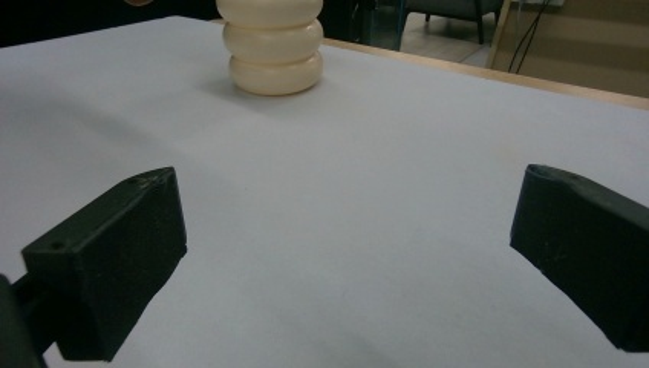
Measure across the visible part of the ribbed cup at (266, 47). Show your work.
Real size ≈ 9.0 cm
Edges: (227, 47), (319, 47)
Apparent size = 319 - 227 = 92 px
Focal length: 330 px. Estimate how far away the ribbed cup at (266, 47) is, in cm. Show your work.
Depth = focal length * real size / apparent size = 330 * 9.0 / 92 = 32.3 cm
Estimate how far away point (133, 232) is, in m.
0.069
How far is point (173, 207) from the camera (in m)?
0.085
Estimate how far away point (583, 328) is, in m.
0.144
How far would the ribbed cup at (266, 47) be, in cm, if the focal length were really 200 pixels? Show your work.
Depth = focal length * real size / apparent size = 200 * 9.0 / 92 = 19.6 cm
